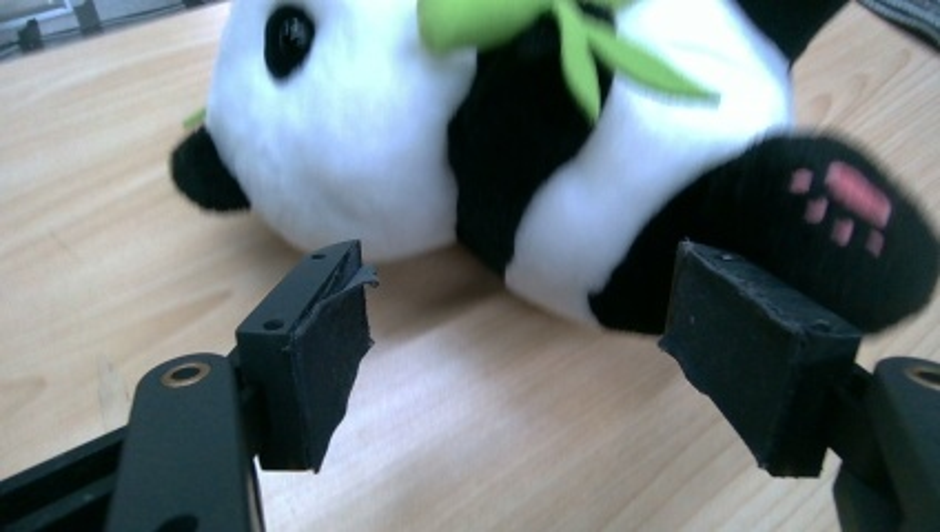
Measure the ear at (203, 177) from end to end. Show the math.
Actual size ≈ 2.7 cm
Edge pixels: (182, 143), (222, 209)
Apparent size = √((222 − 182)² + (209 − 143)²) = 77 px
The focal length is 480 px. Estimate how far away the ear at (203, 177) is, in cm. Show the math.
Depth = focal length × actual size / apparent size = 480 × 2.7 / 77 = 16.8 cm
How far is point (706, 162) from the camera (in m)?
0.122
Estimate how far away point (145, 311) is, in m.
0.194
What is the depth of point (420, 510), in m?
0.167
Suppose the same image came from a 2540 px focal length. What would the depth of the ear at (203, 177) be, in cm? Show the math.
Depth = focal length × actual size / apparent size = 2540 × 2.7 / 77 = 89.1 cm
